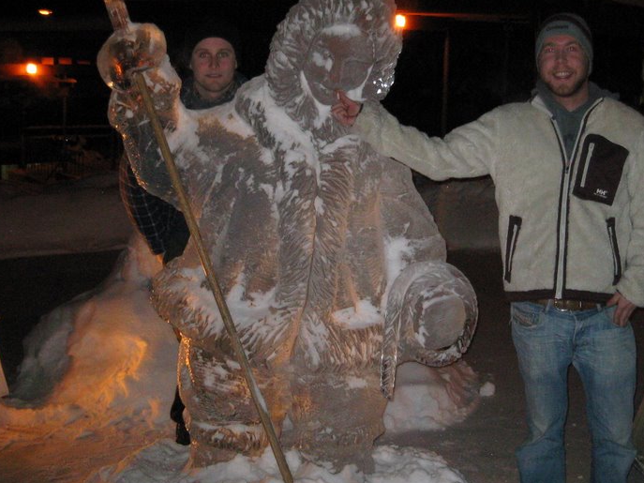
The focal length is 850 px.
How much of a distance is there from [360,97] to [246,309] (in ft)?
2.56

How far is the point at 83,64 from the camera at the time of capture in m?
14.2

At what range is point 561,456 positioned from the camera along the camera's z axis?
118 inches

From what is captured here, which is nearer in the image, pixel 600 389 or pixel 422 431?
pixel 600 389

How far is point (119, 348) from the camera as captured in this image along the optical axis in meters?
4.99

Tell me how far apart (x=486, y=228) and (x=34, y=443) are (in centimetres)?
588

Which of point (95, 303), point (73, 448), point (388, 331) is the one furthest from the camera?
point (95, 303)

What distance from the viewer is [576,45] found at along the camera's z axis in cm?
278

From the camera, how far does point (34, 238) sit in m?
9.41

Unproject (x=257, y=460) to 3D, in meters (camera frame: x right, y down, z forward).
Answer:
(-0.22, 0.76, 2.93)

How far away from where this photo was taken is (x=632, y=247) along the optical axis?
281 centimetres

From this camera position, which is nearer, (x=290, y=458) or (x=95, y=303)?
(x=290, y=458)

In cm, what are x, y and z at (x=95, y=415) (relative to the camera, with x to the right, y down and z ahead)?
(-119, 92, 455)

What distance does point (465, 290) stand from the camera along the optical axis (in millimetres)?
2747

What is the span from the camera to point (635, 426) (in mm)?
3052

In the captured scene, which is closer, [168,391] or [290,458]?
[290,458]

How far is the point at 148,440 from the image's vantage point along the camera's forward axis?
4.23 m

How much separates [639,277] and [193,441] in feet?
5.39

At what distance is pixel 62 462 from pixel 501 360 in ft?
9.38

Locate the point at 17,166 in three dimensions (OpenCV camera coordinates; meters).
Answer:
(-5.06, -1.25, 14.50)

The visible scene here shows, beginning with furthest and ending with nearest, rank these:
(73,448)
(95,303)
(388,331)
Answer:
(95,303) → (73,448) → (388,331)

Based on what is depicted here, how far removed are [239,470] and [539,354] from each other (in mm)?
1104

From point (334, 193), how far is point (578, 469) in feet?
6.87
